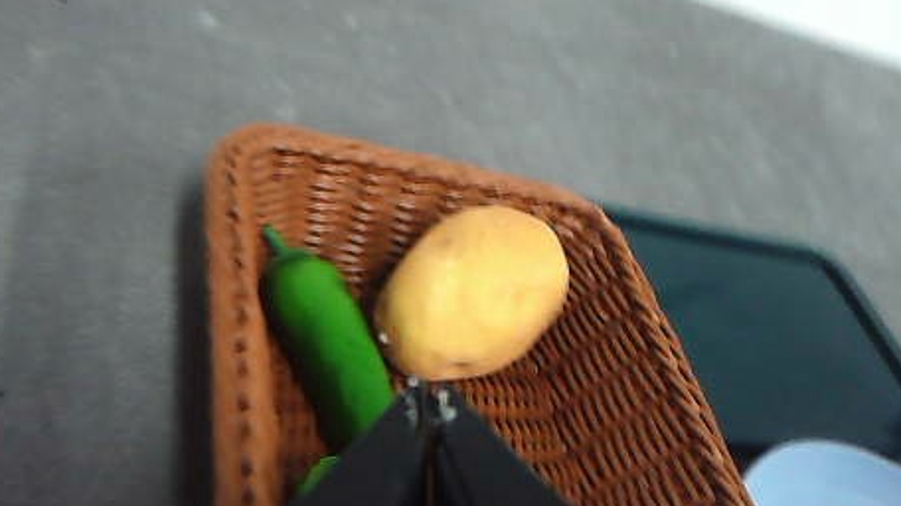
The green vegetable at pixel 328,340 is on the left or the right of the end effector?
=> Left
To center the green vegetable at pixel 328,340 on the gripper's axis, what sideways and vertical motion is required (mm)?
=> 37 millimetres left, then 79 millimetres down
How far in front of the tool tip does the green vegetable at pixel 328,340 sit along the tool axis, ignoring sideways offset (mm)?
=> 176 millimetres
